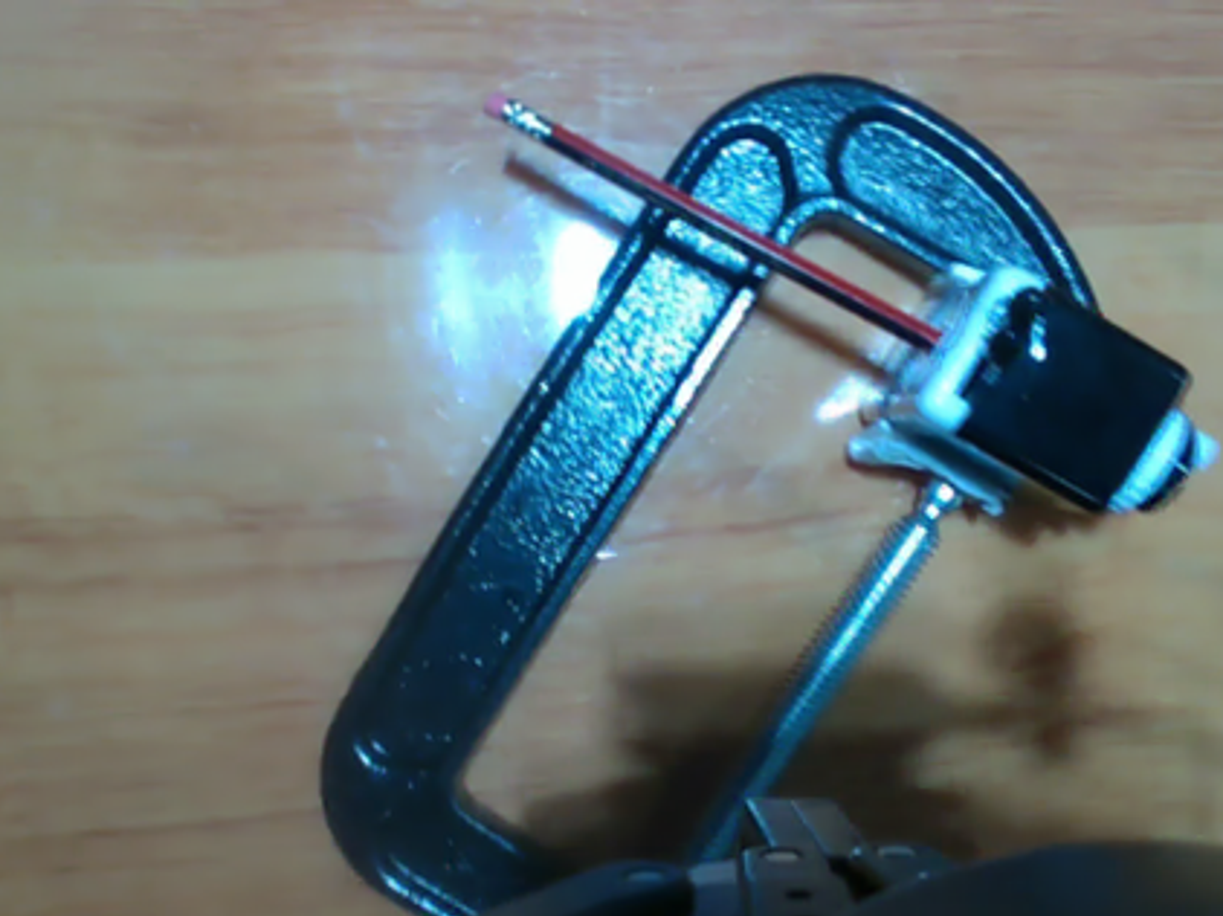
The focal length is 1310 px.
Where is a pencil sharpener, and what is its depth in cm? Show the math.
Position in the image: (1033, 407)
Endpoints: (921, 354), (1173, 498)
Apparent size = √((1173 − 921)² + (498 − 354)²) = 290 px
Real size ≈ 7.9 cm
Distance = focal length × real size / apparent size = 1310 × 7.9 / 290 = 35.7 cm
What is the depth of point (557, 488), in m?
0.414
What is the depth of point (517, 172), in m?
0.418
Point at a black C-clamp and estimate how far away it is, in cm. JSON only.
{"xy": [827, 149], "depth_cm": 39.9}
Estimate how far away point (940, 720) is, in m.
0.426
